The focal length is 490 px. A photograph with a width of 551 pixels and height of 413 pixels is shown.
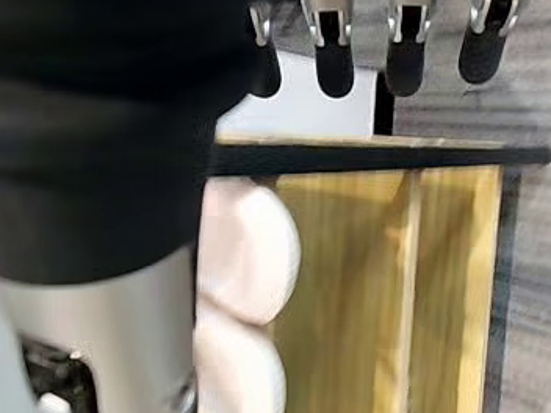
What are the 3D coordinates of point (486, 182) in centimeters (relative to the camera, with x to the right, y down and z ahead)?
(25.5, -2.9, 56.4)

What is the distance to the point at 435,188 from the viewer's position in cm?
61.0

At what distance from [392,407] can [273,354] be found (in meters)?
0.226

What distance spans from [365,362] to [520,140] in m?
0.361

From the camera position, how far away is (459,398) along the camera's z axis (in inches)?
24.16

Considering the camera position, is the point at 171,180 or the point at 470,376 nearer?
the point at 171,180

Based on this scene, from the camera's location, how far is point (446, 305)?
614 millimetres

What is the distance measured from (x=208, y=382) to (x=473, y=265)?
1.253ft

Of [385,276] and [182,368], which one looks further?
[385,276]

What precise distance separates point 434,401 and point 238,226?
18.79 inches

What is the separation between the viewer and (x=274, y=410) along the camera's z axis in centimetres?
30.7

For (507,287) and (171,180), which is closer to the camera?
(171,180)

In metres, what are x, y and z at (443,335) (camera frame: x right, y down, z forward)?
(0.221, 0.169, 0.622)

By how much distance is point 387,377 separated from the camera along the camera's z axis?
1.572 feet

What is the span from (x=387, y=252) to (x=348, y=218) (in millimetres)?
56

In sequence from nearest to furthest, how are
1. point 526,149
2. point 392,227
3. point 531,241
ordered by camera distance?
point 392,227
point 526,149
point 531,241

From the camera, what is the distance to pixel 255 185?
309 mm

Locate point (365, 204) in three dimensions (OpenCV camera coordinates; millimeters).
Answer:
(91, -2, 478)

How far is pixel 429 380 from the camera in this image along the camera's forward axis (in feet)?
2.112

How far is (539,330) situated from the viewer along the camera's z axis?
24.28 inches

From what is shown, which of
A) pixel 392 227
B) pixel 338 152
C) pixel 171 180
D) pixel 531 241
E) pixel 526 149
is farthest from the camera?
pixel 531 241

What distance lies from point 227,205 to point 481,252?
394 mm

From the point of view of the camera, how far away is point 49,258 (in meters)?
0.052
